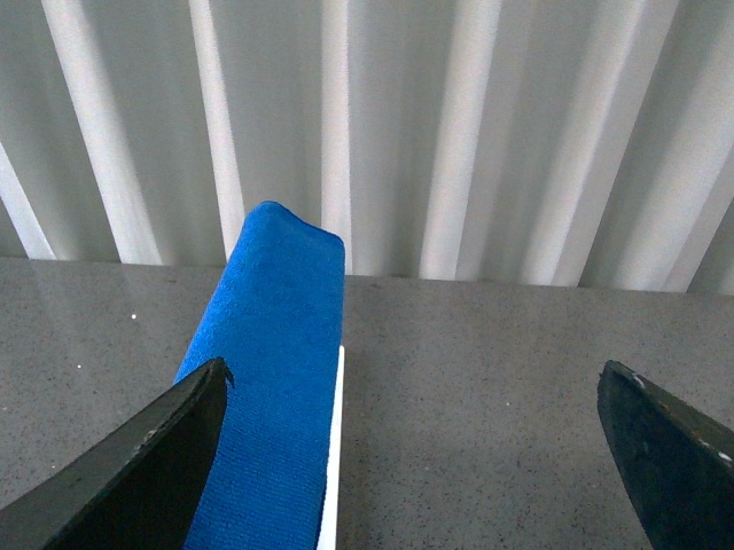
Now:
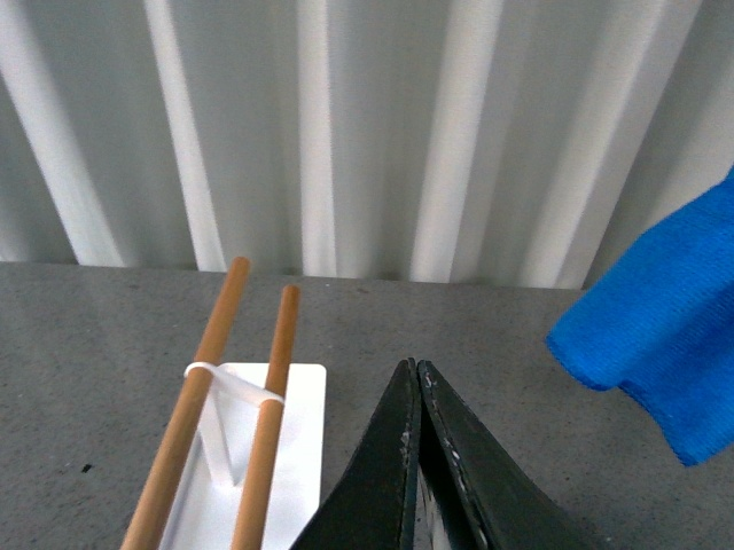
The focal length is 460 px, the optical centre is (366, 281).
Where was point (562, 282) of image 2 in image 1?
[558, 280]
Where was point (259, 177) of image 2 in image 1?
[285, 183]
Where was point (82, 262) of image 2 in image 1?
[124, 261]
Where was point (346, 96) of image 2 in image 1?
[363, 111]
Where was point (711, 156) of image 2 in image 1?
[688, 162]
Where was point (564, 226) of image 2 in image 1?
[559, 227]
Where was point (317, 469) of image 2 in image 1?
[338, 425]
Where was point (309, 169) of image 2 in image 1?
[329, 175]
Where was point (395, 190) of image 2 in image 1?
[405, 195]
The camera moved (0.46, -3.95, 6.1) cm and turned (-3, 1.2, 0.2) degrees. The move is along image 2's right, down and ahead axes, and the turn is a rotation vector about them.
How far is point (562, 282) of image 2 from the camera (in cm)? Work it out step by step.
Same point in image 1: (558, 280)
Lens distortion: small
With the camera's turn undone = (558, 280) rotated by (3, -1.2, -0.2) degrees = (547, 255)
Parallax in y = 255 - 282 = -27 px
Pixels from centre = 255 - 281 = -26 px
Depth = (focal length · move down - pixels from centre · move ahead) / parallax = (460 · (-3.95) - (-26) · 6.1) / (-27) = (-1817 - (-158.6)) / (-27) = -1658.4 / (-27) = 61.4 cm
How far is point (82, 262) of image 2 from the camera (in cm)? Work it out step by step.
Same point in image 1: (124, 261)
Lens distortion: small
With the camera's turn undone = (124, 261) rotated by (3, -1.2, -0.2) degrees = (111, 237)
Parallax in x = 111 - 82 = 29 px
Pixels from centre = 111 - 366 = -255 px
Depth = (focal length · move right - pixels from centre · move ahead) / parallax = (460 · 0.46 - (-255) · 6.1) / 29 = (211.6 - (-1555.5)) / 29 = 1767.1 / 29 = 60.9 cm
